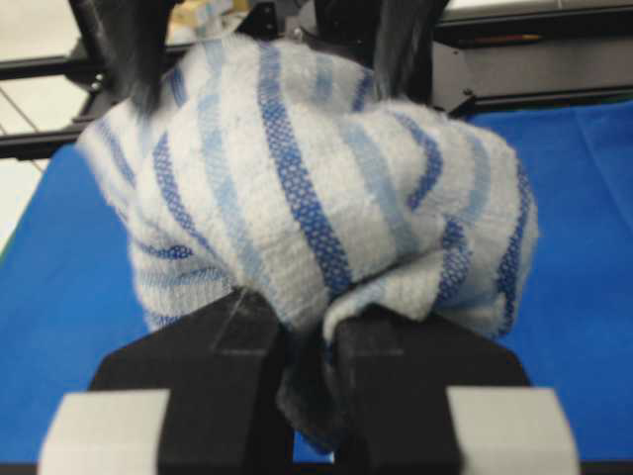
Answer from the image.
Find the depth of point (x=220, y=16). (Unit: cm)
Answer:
About 253.2 cm.
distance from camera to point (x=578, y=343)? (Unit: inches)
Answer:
Its depth is about 16.2 in.
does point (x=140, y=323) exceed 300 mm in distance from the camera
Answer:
Yes
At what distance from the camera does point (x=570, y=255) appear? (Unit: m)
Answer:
About 0.466 m from the camera.
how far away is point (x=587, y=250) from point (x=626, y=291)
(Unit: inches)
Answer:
It comes to 1.7 in.
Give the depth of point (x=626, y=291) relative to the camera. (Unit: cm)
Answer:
43.7 cm from the camera.
